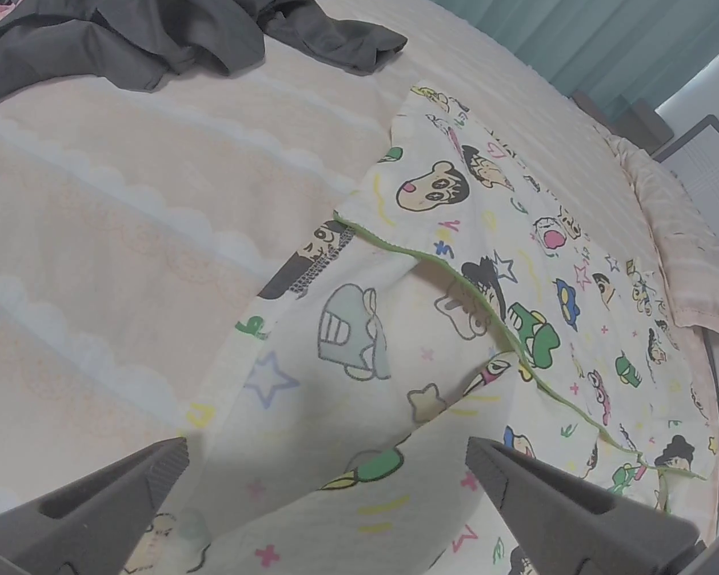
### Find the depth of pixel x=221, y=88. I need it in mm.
Approx. 187 mm

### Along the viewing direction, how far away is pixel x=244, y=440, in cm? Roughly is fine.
Approx. 10 cm

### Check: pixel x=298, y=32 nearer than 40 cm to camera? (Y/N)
Y

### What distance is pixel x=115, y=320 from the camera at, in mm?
Approx. 101 mm

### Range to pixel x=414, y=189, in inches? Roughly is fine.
Approx. 7 in

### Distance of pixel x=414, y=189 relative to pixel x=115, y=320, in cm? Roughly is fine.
Approx. 18 cm

